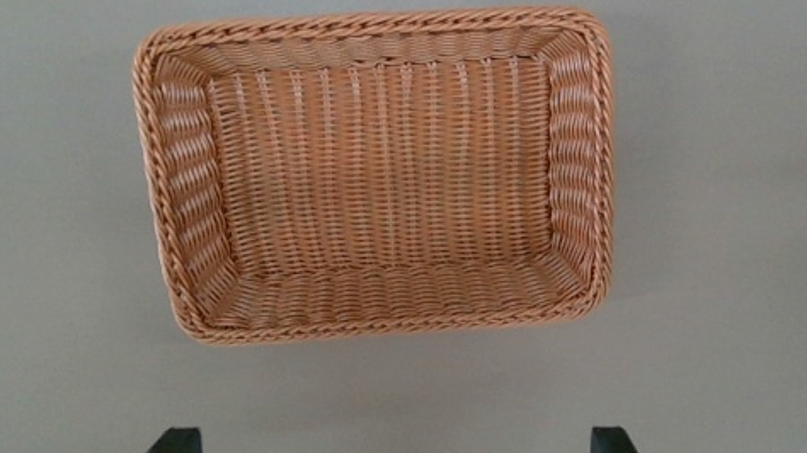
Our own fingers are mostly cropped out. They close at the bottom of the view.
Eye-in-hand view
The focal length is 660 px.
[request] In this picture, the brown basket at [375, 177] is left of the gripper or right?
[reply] Left.
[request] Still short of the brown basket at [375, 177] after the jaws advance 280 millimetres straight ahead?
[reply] Yes.
